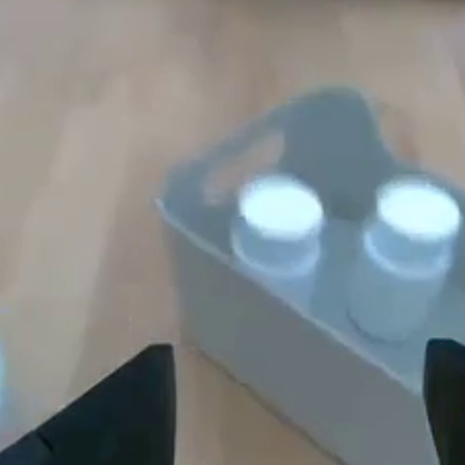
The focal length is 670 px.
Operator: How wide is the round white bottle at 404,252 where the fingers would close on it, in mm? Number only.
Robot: 40
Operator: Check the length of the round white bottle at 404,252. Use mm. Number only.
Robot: 78
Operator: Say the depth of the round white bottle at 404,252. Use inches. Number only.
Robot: 11.3
